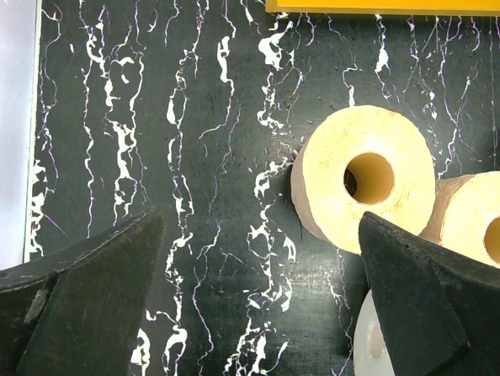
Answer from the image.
direction to move the plain white roll at pixel <371, 355> to reach the loose-sheet roll at pixel <485, 215>, left or right: right
As viewed by the camera, the gripper fingers sit, relative to the tan roll at pixel <371, 142>, on the left.
The vertical direction in the picture that takes the loose-sheet roll at pixel <485, 215> to the plain white roll at pixel <371, 355> is down.
Toward the plain white roll at pixel <371, 355>, the tan roll at pixel <371, 142> must move in the image in this vertical direction: down.
